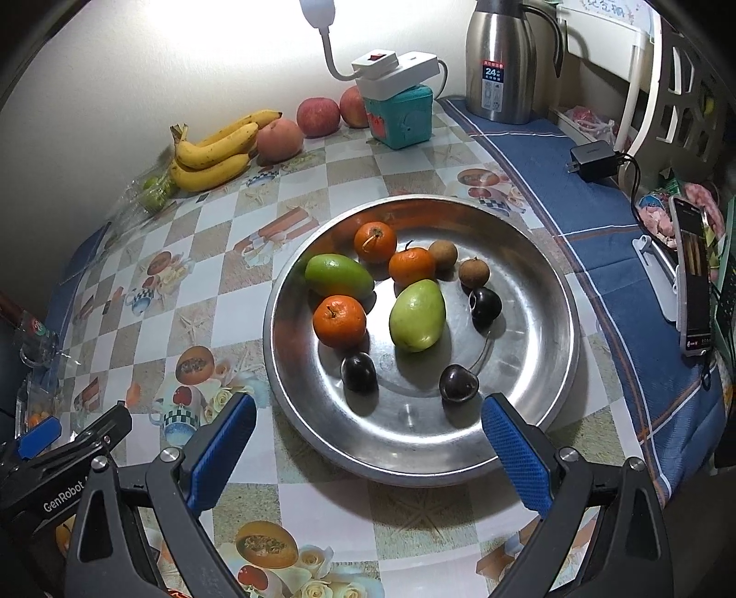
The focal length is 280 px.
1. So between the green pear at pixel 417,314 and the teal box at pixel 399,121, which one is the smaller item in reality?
the green pear
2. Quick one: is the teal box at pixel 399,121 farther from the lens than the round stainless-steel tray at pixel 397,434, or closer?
farther
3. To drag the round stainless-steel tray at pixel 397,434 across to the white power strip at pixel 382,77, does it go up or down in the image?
up
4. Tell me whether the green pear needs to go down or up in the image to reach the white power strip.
up
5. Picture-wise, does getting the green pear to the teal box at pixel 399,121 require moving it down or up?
up
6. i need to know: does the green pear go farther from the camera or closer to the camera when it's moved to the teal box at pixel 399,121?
farther
